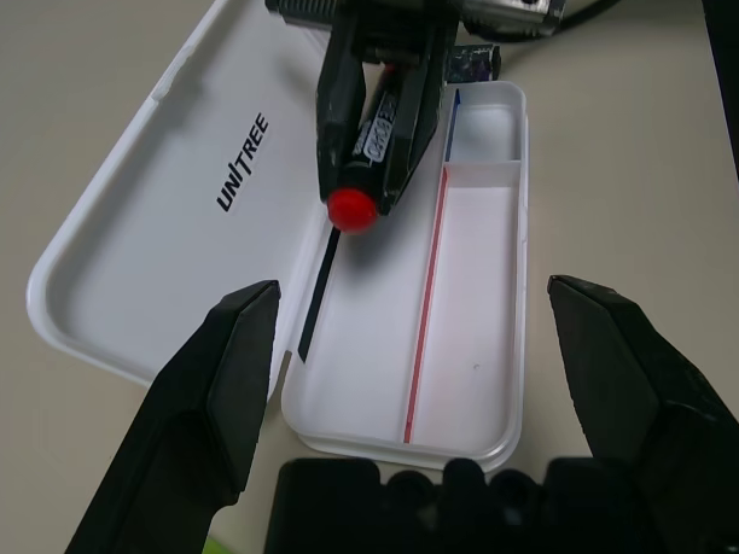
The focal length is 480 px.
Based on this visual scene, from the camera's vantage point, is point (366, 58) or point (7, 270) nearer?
point (366, 58)

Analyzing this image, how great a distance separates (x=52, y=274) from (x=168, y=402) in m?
0.086

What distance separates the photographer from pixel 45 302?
0.137 meters

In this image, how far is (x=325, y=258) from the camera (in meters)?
0.213

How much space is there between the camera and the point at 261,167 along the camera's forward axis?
0.677ft

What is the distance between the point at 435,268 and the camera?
0.689ft

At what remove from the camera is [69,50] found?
1.378 feet

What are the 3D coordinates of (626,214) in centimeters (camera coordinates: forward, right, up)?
(21.1, 11.6, 2.8)

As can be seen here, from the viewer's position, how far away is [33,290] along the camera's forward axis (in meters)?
0.138

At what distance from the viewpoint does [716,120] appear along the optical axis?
23.3 cm

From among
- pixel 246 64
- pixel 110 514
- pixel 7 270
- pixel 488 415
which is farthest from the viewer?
pixel 7 270

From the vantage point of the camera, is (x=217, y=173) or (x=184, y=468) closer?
(x=184, y=468)

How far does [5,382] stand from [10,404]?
0.014 m

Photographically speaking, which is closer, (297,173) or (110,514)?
(110,514)

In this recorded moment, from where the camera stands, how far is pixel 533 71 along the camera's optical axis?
0.281 metres

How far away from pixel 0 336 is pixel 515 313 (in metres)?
0.248

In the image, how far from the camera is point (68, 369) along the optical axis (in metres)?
0.218

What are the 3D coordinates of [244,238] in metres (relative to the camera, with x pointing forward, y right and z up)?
(0.191, -0.050, 0.016)

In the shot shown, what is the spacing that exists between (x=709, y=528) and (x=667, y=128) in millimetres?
229

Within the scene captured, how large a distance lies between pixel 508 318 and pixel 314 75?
6.26 inches

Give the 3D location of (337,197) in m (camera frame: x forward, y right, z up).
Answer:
(0.177, -0.012, 0.030)

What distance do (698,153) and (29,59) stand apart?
1.701ft

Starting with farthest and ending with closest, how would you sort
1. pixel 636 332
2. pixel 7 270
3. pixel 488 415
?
pixel 7 270, pixel 488 415, pixel 636 332
